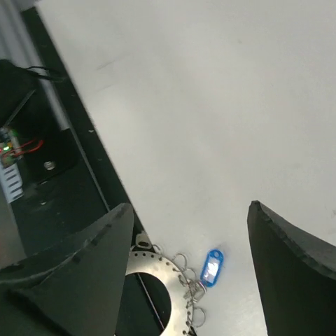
Query: How far away along the pointing direction is the bright blue oval plastic tag @ column 213, row 267 from the gripper fingertips?
(1) 7 cm
(2) 12 cm
Result: 1
Query: is the bright blue oval plastic tag @ column 213, row 267 on the gripper's right side
(1) No
(2) Yes
Result: 2
